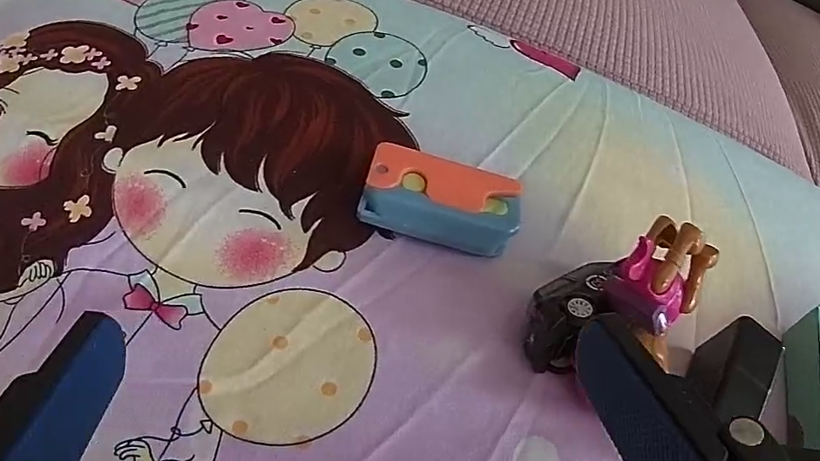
1. To get the toy car out of the picture by the longest sideways route, do I slide it right or left?
left
2. After exchanging the two side halves of this picture, would the left half contain the toy car?
yes
3. If you scanned the image starting at its right edge, which would you reach last, the orange-and-blue block at x=442, y=199 or the pink dog toy?
the orange-and-blue block
4. Compared with the orange-and-blue block at x=442, y=199, which side edge of the frame is the pink dog toy closer to, left or right?
right
5. If rows were numbered upward starting from the bottom edge, which of the orange-and-blue block at x=442, y=199 or the pink dog toy would be in a lower-numbered row?
the pink dog toy
